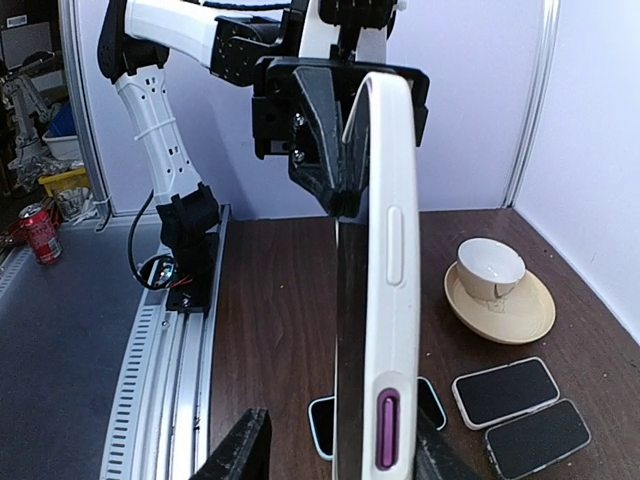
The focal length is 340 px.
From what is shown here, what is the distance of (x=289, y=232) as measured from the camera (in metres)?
0.66

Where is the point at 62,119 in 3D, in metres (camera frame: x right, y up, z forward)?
(-0.753, 0.339, 0.730)

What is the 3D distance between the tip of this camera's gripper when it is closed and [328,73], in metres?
0.15

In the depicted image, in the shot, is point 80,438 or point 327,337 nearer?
point 80,438

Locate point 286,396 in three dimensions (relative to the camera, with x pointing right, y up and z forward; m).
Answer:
(-0.046, -0.190, 0.373)

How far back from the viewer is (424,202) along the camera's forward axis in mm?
801

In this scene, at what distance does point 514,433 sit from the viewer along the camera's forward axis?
0.31 m

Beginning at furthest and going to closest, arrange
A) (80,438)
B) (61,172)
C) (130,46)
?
(61,172) > (130,46) > (80,438)

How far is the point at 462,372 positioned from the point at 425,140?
502 millimetres

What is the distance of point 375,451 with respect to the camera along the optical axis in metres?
0.06

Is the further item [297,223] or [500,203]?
[500,203]

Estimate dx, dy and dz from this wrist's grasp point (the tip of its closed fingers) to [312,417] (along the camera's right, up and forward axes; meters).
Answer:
(-0.015, -0.146, 0.251)

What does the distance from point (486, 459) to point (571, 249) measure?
0.54 metres

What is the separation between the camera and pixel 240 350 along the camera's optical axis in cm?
42.6

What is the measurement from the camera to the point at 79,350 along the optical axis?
384 millimetres

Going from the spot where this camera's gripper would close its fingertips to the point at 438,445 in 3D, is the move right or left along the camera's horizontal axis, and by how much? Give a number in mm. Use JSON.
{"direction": "right", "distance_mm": 24}

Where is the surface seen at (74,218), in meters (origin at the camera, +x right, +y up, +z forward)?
(-0.595, 0.045, 0.654)

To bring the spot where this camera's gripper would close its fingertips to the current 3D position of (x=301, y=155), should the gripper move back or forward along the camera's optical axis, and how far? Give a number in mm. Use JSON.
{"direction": "forward", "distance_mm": 85}

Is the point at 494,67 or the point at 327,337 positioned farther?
the point at 494,67

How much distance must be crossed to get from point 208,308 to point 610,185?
771 mm

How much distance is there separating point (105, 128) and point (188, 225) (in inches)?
14.11

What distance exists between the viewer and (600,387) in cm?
35.5

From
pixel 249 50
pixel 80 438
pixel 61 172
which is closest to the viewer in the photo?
pixel 249 50

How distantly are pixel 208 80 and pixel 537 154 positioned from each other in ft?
2.52

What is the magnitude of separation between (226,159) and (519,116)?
0.70 metres

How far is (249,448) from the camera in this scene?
69 mm

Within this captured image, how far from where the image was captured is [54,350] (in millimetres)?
374
